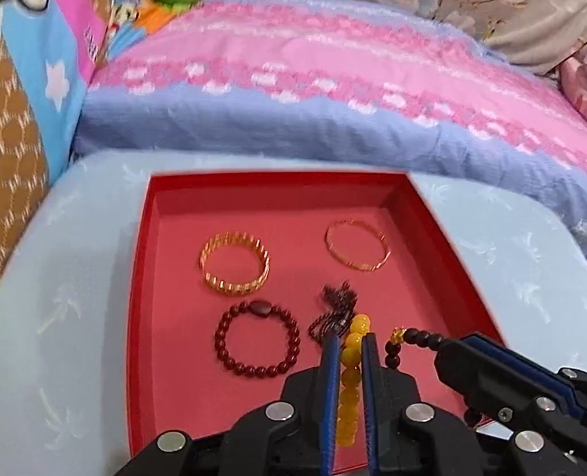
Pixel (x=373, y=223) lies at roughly 34.1 centimetres from the camera.
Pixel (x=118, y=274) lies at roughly 26.8 centimetres from the camera.
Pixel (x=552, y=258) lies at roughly 34.3 centimetres from the camera.
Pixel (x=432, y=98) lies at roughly 52.8 centimetres from the camera.
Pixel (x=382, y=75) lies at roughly 55.5 centimetres from the camera.
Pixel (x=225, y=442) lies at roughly 6.8 centimetres from the camera.
